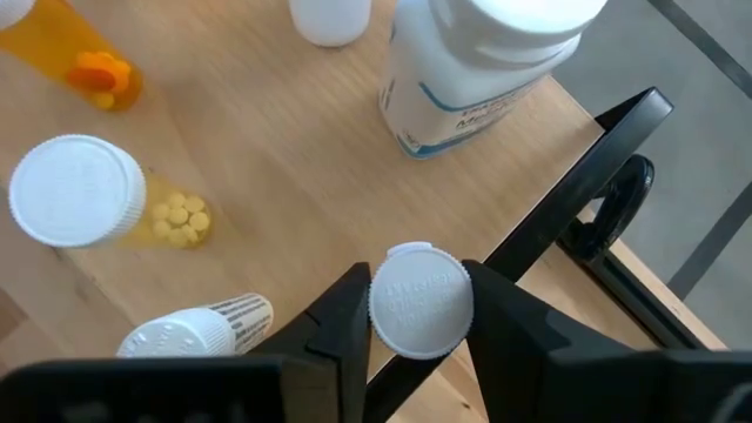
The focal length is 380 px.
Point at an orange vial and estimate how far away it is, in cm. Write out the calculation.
Position in the image: (87, 201)
Endpoints: (110, 240), (111, 144)
Span in pixels = sqrt((111 - 110)^2 + (240 - 144)^2) = 96 px
Real span ≈ 2.3 cm
Depth = focal length * real span / span in pixels = 380 * 2.3 / 96 = 9.1 cm
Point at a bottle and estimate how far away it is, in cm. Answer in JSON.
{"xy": [474, 47], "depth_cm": 8.9}
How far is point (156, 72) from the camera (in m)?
0.153
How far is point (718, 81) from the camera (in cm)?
137.1
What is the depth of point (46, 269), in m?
0.272
